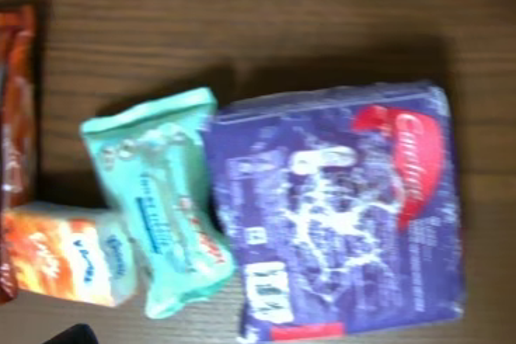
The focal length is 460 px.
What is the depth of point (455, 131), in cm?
27.2
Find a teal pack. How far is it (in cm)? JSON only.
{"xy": [143, 141], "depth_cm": 24.1}
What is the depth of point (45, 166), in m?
0.287
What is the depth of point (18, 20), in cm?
25.7
